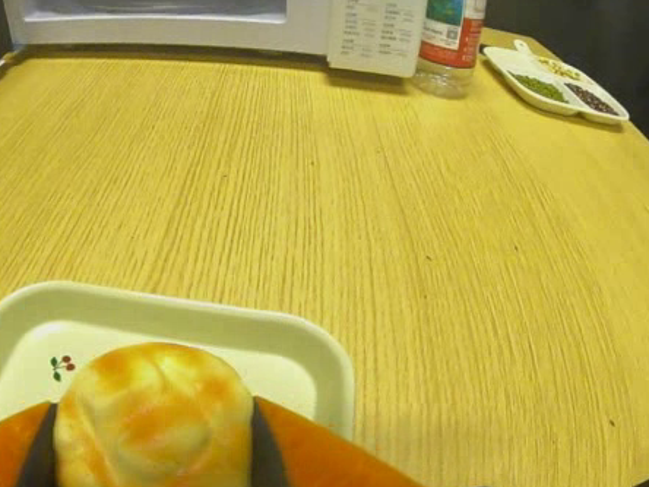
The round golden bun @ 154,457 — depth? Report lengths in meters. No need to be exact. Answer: Roughly 0.10 meters from the viewpoint.
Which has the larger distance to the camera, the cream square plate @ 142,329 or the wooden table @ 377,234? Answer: The wooden table, I'd say.
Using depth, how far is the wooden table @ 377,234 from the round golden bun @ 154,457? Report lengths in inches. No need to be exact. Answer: It's about 7 inches.
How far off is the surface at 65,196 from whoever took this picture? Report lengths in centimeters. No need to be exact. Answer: The surface at 65,196 sits about 25 centimeters away.
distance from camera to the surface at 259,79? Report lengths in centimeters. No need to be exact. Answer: About 39 centimeters.
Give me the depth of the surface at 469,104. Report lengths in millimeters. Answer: 409 millimeters from the camera.
